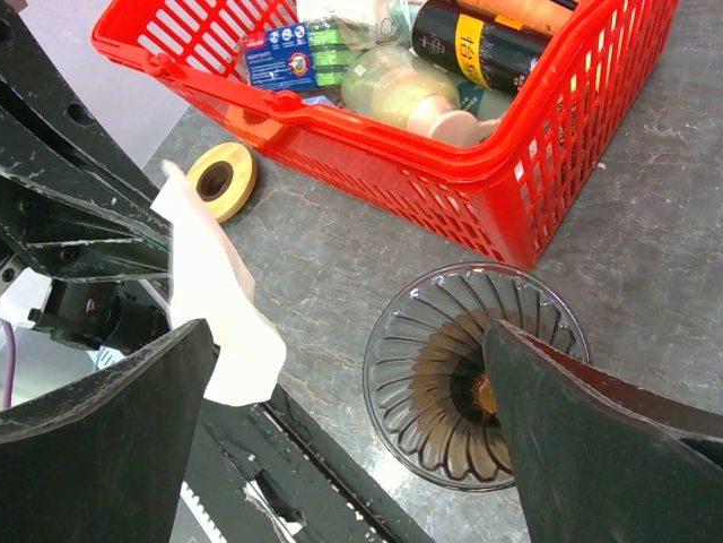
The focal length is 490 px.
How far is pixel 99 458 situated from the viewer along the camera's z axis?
8.3 centimetres

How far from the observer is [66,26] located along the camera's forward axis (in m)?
0.645

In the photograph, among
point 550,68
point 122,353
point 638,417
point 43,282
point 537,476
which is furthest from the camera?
point 122,353

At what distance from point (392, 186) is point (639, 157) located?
0.760 feet

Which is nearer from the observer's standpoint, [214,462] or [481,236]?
[481,236]

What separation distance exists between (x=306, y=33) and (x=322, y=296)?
0.270 meters

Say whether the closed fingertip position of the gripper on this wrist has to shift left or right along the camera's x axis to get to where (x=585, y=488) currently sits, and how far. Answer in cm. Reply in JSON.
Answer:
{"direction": "right", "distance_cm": 4.5}

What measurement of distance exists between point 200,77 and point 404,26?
26.3 centimetres

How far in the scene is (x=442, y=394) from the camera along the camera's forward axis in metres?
0.280

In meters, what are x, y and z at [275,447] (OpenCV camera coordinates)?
(-0.086, 0.176, 0.484)

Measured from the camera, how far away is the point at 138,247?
7.77 inches

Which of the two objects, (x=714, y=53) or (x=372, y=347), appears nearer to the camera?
(x=372, y=347)

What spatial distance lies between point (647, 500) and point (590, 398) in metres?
0.020

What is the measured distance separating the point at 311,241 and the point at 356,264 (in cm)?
7.1

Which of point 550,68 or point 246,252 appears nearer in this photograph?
point 550,68

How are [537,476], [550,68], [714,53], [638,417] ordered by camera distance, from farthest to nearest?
[714,53] → [550,68] → [537,476] → [638,417]

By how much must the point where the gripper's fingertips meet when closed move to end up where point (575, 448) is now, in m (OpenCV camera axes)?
(0.044, 0.015, -0.059)

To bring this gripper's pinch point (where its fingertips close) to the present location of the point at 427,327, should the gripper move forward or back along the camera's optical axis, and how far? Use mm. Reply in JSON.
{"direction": "forward", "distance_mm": 123}

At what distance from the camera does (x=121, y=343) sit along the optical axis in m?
0.565

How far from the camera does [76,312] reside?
0.495 meters

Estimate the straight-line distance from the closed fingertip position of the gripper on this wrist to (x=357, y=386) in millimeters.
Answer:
335

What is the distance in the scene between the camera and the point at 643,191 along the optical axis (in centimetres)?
42.2

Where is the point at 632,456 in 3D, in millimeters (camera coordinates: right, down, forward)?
(40, 27, 72)

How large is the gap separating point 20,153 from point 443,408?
0.229 meters

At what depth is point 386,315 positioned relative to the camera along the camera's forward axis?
0.860 ft

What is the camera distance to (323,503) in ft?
1.448

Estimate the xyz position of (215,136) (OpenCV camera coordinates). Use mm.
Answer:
(-216, -199, 712)
